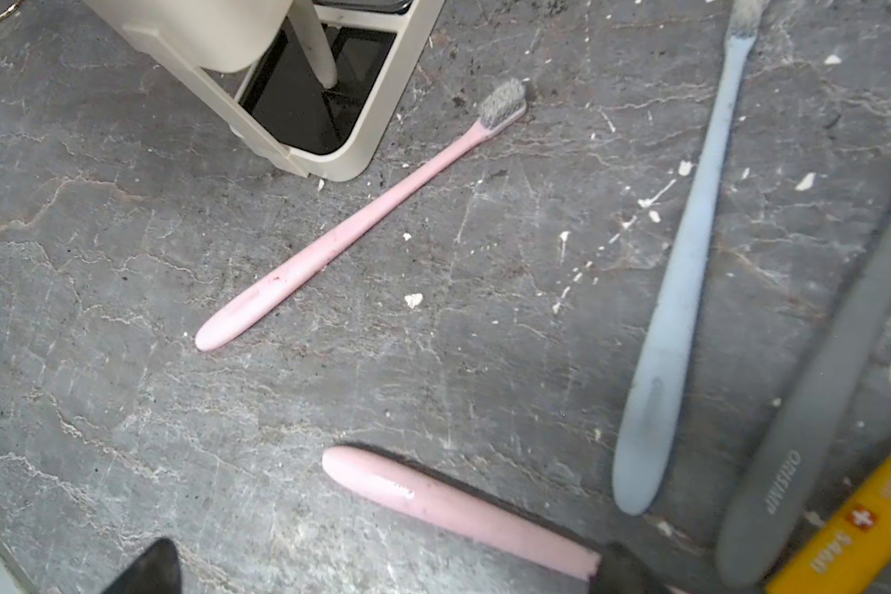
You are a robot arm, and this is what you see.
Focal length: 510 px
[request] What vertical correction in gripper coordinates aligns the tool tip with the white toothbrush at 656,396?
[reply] down 20 millimeters
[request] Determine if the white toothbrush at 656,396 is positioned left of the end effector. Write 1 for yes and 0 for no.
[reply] 0
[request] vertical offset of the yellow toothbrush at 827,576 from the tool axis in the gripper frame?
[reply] down 42 millimeters
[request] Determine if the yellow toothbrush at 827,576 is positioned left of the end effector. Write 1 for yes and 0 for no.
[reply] 0
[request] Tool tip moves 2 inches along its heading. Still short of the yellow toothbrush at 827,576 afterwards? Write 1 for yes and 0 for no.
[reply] 0
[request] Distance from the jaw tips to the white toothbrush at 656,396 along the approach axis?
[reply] 70 millimeters
